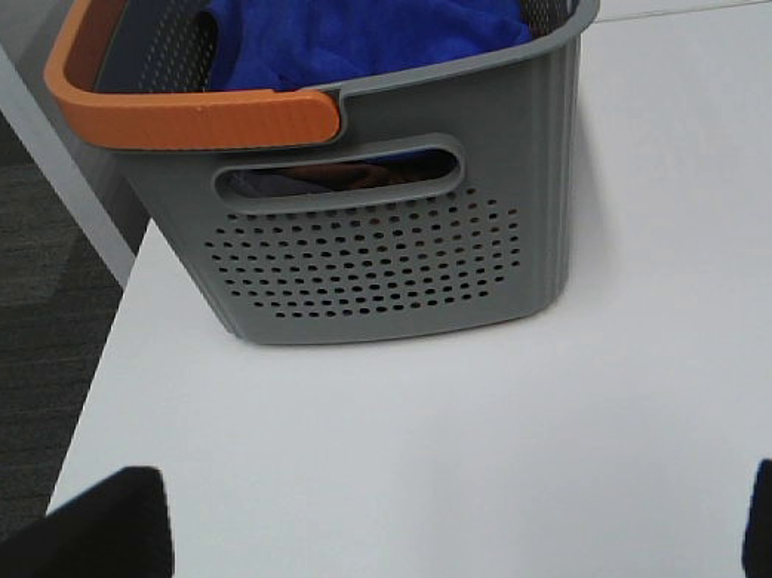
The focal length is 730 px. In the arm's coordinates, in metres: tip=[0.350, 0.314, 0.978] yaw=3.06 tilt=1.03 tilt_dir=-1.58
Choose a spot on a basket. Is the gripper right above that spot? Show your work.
Basket: pixel (388, 252)
Going straight down, the gripper lands: below the picture
Gap right in the picture ≈ -0.053 m
Gap up in the picture ≈ 0.226 m
Picture right, in the arm's axes = (cos(yaw), sin(yaw)) = (cos(3.06), sin(3.06)) = (-0.997, 0.082)
Picture up, in the arm's axes = (-sin(yaw), cos(yaw)) = (-0.082, -0.997)
Move = gap right × picture right + gap up × picture up = -0.053 × (-0.997, 0.082) + 0.226 × (-0.082, -0.997) = (0.034, -0.230) m
Goal = tip + move = (0.350, 0.314) + (0.034, -0.230) = (0.384, 0.084) m
Distance to move = √(0.034² + (-0.230)²) = 0.232 m
Lined up (within 0.02 m)? 0.232 ≥ 0.02, so no
